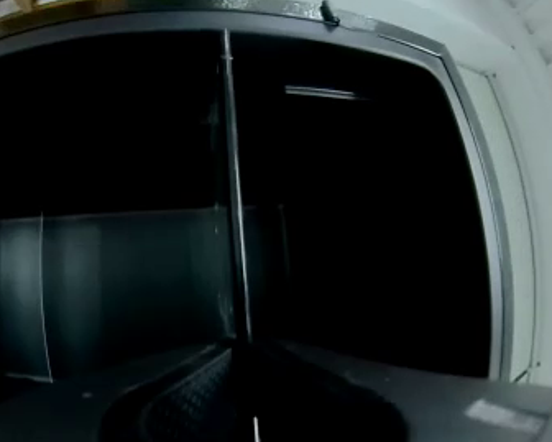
### what is distance of the point at [119, 326] to the camera
In cm, please. Number only.
31.8

### Is the point at [148, 28] more remote from the camera than the point at [30, 367]? Reply YES or NO.
NO

### Tell me how far into the scene the point at [173, 299] sits, measured from the camera. In cm, please. Number only.
34.9

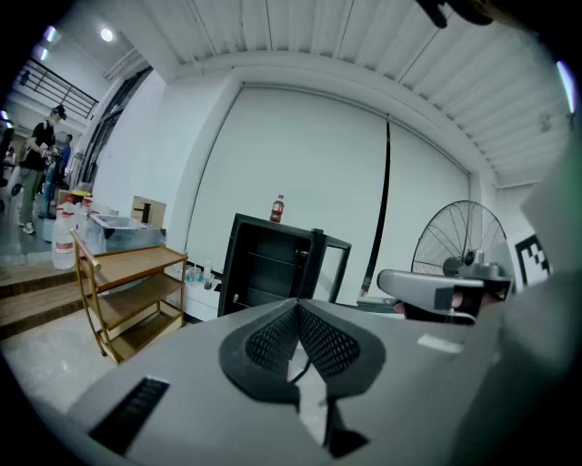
### what is distance of the point at [371, 137] to the camera
In cm, please. Number only.
116.8

### Tell me how far into the scene the point at [189, 128] sits, measured from the camera. In cm, please. Number only.
91.2

